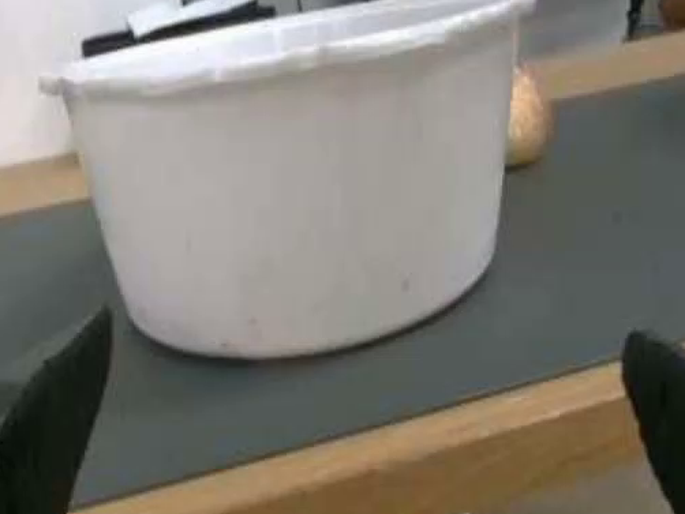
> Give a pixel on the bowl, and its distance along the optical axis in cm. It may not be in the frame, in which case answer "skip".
302,184, 25 centimeters
